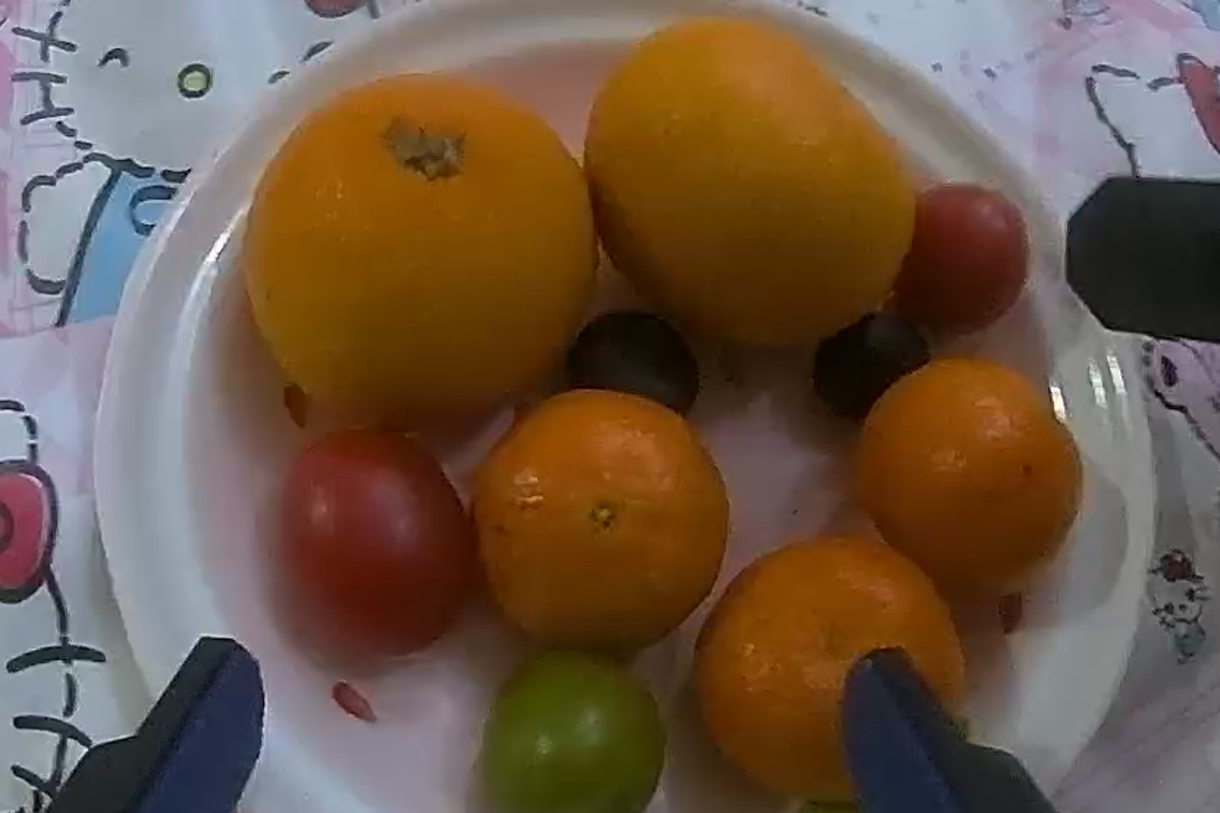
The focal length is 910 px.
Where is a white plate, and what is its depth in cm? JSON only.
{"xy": [367, 806], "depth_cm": 13.1}
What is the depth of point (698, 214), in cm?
14.3
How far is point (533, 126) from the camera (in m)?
0.144
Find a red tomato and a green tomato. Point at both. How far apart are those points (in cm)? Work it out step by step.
Red tomato: at (376, 540), depth ≈ 14.2 cm
Green tomato: at (571, 759), depth ≈ 13.0 cm
Offset in the image plane ≈ 4.5 cm
Depth offset = 14.2 − 13.0 = 1.2 cm
Straight-line distance = √(offset in the image plane² + depth offset²) = √(4.5² + 1.2²) = 4.7 cm
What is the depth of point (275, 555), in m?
0.152
